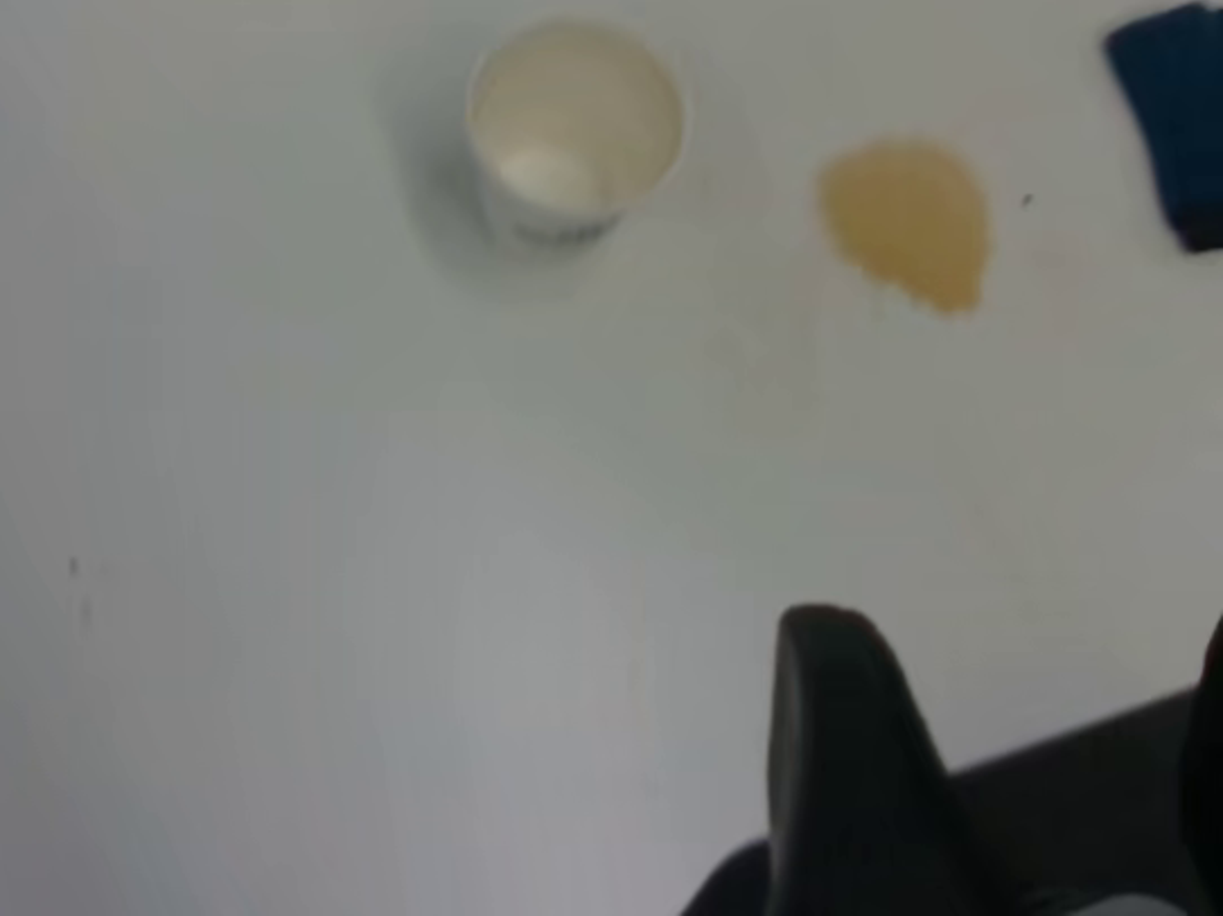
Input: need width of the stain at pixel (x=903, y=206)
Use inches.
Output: About 3.1 in.
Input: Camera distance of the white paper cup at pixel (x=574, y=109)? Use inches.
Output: About 26.1 in.
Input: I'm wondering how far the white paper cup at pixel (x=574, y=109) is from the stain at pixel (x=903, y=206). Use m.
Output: About 0.169 m.
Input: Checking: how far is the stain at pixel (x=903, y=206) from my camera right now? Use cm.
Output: About 68.1 cm.
